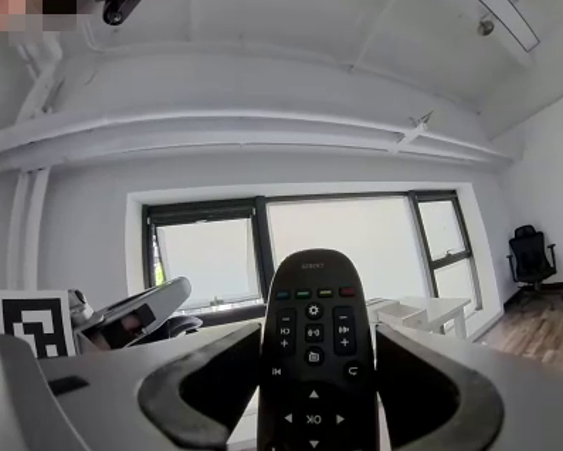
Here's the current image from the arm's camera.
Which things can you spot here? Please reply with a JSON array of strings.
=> ["remote control", "gripper jaws", "windows", "office chair", "black-and-white square marker", "ceiling pipes", "white furniture", "wooden floor"]
Guess how far the black remote control @ (x=315, y=390) is from the lens. [meters]
=> 0.09
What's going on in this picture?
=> A remote control is held upright between two dark gripper jaws, with windows, overhead pipes and an office chair in the white room behind it.
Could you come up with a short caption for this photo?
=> A gripper holds up a dark remote in a bright white room.
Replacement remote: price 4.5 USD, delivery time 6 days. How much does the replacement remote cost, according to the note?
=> The replacement remote costs 4.5 USD.
